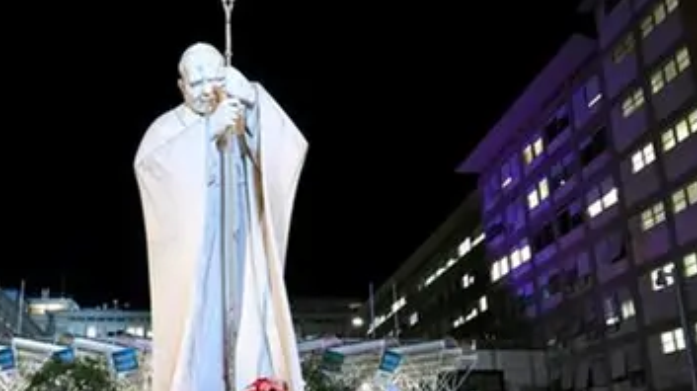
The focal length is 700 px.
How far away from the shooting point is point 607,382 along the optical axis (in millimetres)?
51760

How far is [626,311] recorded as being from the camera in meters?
51.0

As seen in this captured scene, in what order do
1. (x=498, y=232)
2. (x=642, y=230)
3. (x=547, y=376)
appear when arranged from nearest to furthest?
(x=642, y=230) < (x=547, y=376) < (x=498, y=232)

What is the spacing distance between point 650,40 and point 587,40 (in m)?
7.03

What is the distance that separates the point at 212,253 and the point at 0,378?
2325cm

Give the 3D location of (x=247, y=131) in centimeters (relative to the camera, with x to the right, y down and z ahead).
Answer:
(-145, -87, 976)

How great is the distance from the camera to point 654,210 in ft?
163

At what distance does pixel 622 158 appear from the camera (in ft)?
173

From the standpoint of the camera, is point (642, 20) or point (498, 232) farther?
point (498, 232)

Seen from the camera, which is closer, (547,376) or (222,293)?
(222,293)

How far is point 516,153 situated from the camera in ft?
229

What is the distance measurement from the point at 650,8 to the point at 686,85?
22.4ft

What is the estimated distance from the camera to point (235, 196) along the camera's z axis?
952cm

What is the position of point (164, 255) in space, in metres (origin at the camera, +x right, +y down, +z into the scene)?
(-2.58, 0.83, 9.43)

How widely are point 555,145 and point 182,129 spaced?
55548 mm

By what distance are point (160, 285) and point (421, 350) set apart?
23427 mm

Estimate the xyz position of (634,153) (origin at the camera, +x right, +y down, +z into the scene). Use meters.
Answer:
(18.26, -2.42, 51.82)

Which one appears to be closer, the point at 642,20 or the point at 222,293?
the point at 222,293

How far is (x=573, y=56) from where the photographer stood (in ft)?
192

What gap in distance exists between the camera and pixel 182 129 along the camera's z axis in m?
9.79

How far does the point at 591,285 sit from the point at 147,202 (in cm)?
5071

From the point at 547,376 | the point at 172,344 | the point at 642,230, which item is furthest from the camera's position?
the point at 547,376

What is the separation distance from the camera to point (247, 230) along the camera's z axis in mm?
9487
